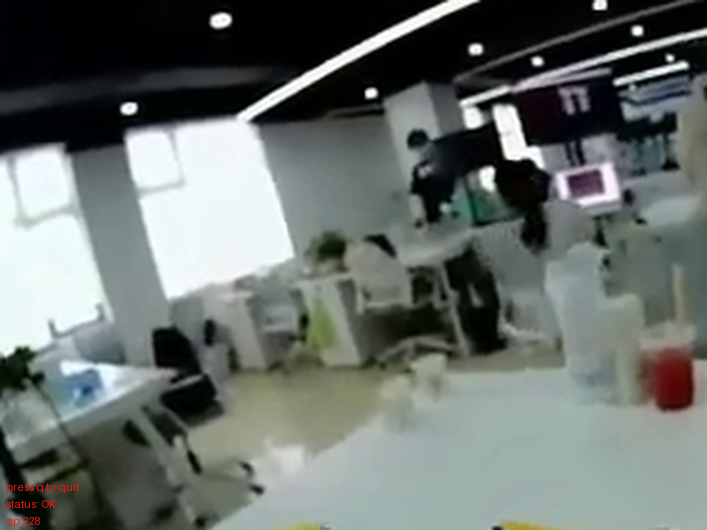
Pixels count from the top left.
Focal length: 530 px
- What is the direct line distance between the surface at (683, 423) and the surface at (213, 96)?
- About 551 cm
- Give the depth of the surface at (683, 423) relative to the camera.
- About 64 cm
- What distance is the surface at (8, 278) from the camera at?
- About 400 cm
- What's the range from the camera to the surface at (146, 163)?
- About 506 cm
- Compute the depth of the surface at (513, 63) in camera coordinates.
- About 555 cm
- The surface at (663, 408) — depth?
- About 69 cm
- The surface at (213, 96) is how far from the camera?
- About 536 cm
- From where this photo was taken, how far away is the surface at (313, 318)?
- About 428 cm
